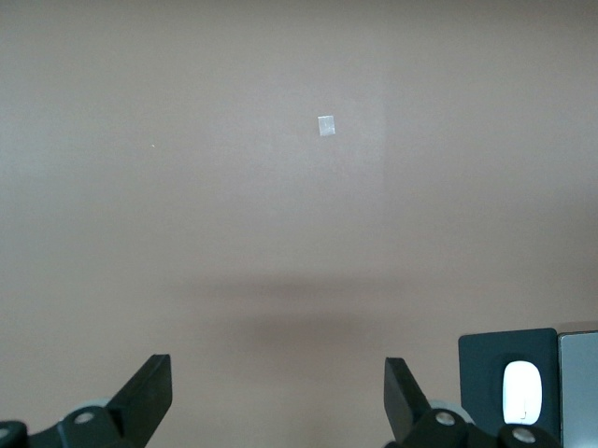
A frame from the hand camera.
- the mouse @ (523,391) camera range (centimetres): 57.8
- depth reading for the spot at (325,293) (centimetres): 59.0
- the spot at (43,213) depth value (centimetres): 58.9
